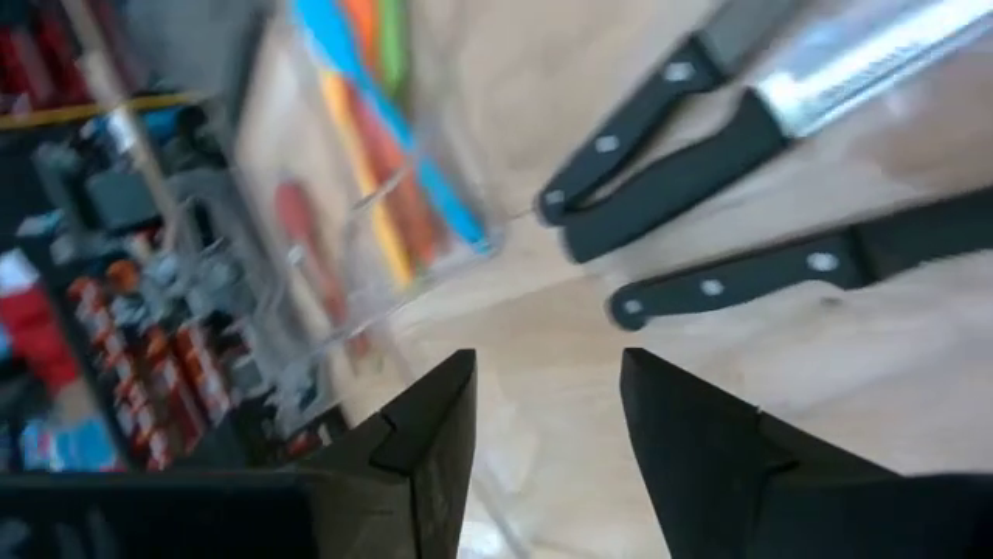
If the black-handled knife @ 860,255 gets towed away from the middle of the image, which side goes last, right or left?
left
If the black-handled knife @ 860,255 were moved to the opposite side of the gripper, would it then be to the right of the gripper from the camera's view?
no
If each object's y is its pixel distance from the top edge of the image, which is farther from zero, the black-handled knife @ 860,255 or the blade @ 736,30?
the black-handled knife
